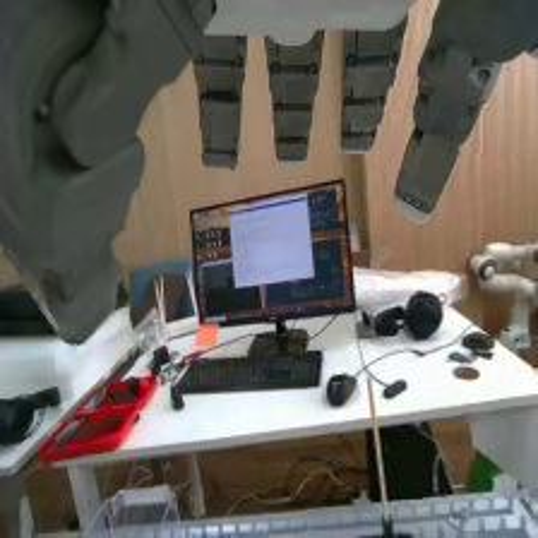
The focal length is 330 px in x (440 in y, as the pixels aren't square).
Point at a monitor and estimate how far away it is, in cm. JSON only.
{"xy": [282, 255], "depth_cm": 107.6}
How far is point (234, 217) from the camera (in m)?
1.110
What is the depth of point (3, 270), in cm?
288.1
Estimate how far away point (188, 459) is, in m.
1.530
